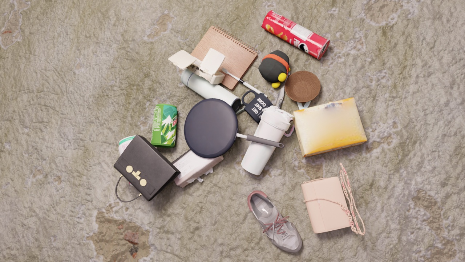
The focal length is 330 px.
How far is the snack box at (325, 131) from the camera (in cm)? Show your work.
Opposite edges: (296, 134), (360, 118)
True size across the view ≈ 20.8 cm
Size in pixels = √((360 - 296)² + (134 - 118)²) = 66 px
Distance = focal length × true size / size in pixels = 330 × 20.8 / 66 = 104.0 cm
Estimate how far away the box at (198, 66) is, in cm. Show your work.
Opposite edges: (170, 55), (222, 81)
True size across the view ≈ 18.8 cm
Size in pixels = √((222 - 170)² + (81 - 55)²) = 58 px
Distance = focal length × true size / size in pixels = 330 × 18.8 / 58 = 107.0 cm
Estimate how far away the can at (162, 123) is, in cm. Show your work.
Opposite edges: (166, 104), (162, 146)
True size across the view ≈ 14.9 cm
Size in pixels = √((166 - 162)² + (146 - 104)²) = 42 px
Distance = focal length × true size / size in pixels = 330 × 14.9 / 42 = 117.1 cm
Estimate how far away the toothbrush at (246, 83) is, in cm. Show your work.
Opposite edges: (221, 69), (266, 97)
True size across the view ≈ 18.2 cm
Size in pixels = √((266 - 221)² + (97 - 69)²) = 53 px
Distance = focal length × true size / size in pixels = 330 × 18.2 / 53 = 113.3 cm
